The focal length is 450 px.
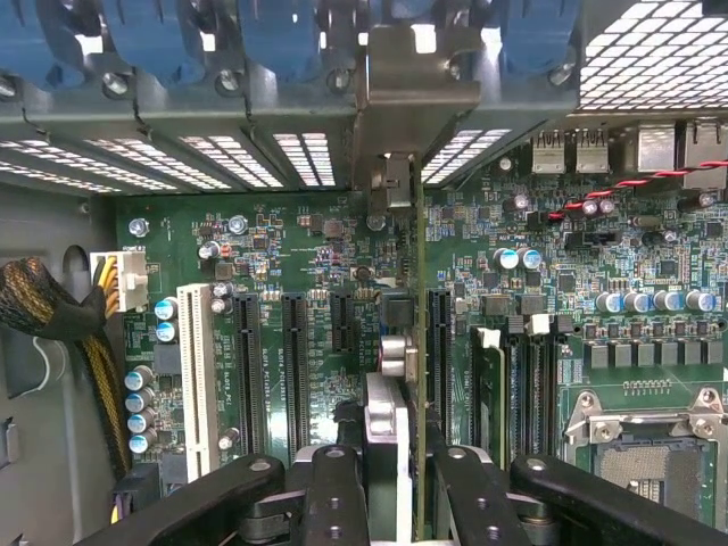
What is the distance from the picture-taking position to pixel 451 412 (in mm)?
197

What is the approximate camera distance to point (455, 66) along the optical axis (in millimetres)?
80

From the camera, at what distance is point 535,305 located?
19.3 centimetres

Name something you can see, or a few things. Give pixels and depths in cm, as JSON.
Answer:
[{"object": "thin dark gpu card", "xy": [418, 342], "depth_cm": 12.7}]

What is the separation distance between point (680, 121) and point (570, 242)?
0.06 metres

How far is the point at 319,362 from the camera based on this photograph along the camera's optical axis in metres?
0.20

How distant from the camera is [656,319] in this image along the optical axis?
0.651 ft

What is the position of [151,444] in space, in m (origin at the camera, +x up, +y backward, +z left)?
(-0.072, -0.193, 0.092)

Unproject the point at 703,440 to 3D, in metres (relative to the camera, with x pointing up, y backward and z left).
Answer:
(-0.073, -0.200, -0.154)

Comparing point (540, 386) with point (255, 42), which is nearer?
point (255, 42)

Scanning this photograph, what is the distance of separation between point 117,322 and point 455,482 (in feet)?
0.51

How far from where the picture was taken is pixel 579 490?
0.290 ft

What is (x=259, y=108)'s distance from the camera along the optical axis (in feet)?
0.27

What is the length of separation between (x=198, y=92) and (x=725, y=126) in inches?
7.27

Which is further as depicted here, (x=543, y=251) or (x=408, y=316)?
(x=543, y=251)

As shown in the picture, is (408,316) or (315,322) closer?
(408,316)

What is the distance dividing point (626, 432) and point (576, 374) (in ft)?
0.12

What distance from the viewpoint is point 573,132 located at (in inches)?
7.01
